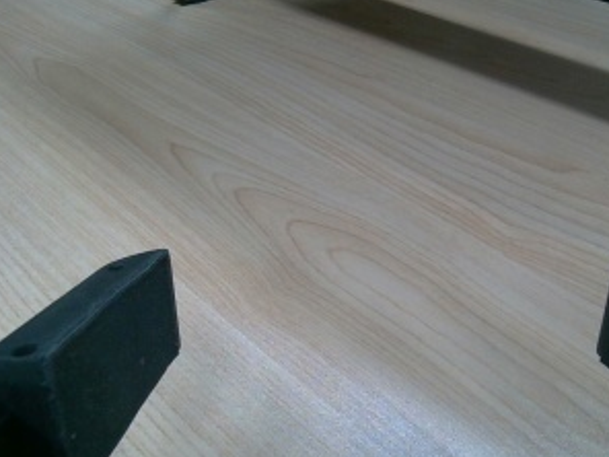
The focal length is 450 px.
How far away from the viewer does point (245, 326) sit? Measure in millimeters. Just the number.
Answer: 95
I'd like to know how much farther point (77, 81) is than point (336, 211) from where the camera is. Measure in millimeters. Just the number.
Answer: 46
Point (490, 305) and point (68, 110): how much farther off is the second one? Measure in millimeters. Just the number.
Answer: 54
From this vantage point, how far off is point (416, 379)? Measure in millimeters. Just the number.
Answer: 87
